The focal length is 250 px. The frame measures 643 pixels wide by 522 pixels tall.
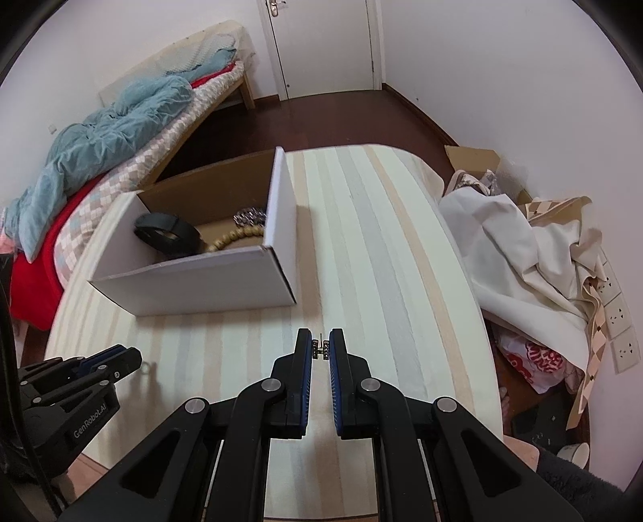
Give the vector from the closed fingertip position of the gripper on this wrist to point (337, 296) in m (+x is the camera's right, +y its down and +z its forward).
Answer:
(0.013, -0.018, 0.064)

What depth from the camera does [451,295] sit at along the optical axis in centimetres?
17.8

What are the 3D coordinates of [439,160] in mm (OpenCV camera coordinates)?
(604, -567, 1051)

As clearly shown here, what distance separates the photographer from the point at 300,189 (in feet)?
0.905

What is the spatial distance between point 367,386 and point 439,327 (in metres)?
0.120

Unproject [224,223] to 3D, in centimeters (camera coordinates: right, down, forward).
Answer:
(-10.6, -5.5, 25.9)

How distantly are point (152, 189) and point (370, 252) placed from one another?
0.239m

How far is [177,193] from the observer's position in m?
0.225

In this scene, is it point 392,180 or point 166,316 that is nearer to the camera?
point 166,316

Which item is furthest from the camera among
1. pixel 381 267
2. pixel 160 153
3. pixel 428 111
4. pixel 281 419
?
pixel 428 111

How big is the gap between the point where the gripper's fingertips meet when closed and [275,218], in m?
0.078

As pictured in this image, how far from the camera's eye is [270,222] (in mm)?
145

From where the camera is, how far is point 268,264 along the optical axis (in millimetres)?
147

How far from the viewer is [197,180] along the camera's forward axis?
0.712ft

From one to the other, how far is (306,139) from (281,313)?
1.360 m

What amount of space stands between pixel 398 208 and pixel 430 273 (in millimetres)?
82

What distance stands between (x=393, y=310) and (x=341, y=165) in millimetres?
204

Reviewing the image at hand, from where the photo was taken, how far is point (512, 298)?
430 mm

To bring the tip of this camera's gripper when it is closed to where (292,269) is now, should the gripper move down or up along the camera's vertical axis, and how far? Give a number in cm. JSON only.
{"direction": "up", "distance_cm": 3.9}

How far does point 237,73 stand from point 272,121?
1.576 feet

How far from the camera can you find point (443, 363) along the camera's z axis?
151 millimetres

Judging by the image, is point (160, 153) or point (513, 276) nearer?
point (513, 276)

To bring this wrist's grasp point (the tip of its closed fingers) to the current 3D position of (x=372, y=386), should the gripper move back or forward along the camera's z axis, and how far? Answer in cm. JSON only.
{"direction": "back", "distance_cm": 5.8}

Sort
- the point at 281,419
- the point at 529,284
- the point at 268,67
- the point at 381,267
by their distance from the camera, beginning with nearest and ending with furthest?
the point at 281,419, the point at 381,267, the point at 529,284, the point at 268,67

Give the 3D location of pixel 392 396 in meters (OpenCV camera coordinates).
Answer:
(0.022, 0.037, 0.066)

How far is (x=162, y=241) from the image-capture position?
0.218m

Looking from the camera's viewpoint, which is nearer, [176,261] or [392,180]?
[176,261]
